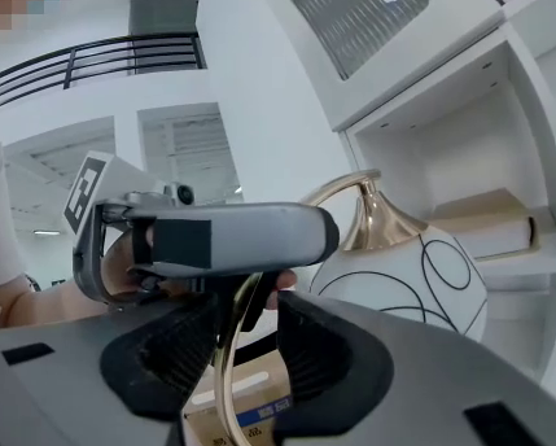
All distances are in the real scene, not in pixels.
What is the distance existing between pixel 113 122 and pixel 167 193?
6.342 feet

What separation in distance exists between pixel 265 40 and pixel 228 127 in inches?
32.88

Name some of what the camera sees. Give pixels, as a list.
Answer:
- shade [405,270]

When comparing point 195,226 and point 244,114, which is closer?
point 195,226

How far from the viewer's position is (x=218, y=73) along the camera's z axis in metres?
1.405

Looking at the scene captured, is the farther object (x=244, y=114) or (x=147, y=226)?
(x=244, y=114)

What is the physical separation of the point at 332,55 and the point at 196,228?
367 mm

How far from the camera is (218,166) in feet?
9.886

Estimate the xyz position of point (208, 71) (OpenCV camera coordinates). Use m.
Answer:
(-0.672, -1.521, 1.540)

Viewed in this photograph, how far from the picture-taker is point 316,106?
2.308ft

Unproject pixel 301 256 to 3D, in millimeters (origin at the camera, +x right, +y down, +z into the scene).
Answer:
(11, 15, 91)

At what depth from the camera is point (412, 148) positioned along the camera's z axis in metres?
0.393

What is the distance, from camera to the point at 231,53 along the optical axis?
1106mm

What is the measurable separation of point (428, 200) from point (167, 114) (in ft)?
6.485

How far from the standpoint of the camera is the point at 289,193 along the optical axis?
1.045m

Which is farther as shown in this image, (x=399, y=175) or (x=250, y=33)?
(x=250, y=33)

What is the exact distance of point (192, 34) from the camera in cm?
163.4

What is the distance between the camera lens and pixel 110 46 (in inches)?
48.50
